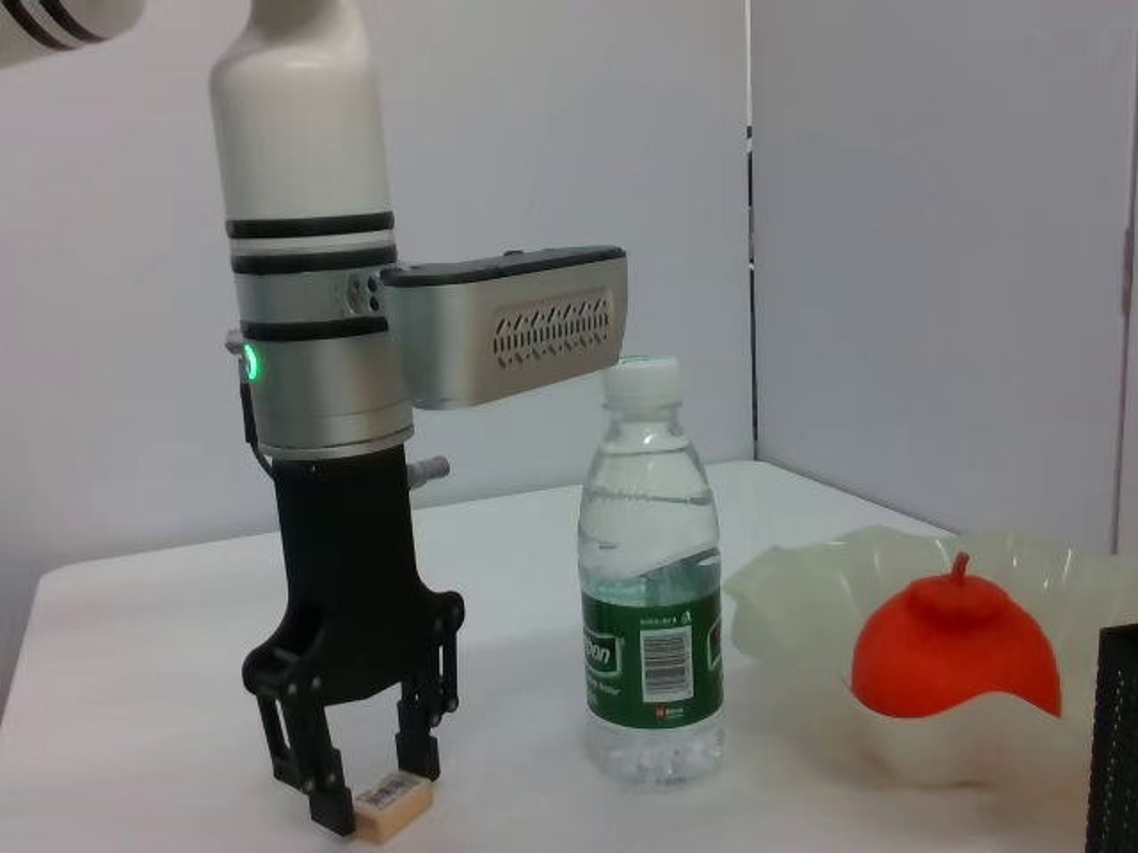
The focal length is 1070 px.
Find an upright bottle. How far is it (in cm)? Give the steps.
Position in the image: (653, 589)
Edges: (645, 357), (652, 786)
Span in pixels = sqrt((652 - 645)^2 + (786 - 357)^2) = 429 px
True span ≈ 18.0 cm
Depth = focal length * true span / span in pixels = 1070 * 18.0 / 429 = 44.9 cm
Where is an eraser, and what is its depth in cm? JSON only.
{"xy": [393, 805], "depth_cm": 43.0}
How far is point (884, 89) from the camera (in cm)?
76.9
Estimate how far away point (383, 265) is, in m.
0.37
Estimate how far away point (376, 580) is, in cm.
39.0
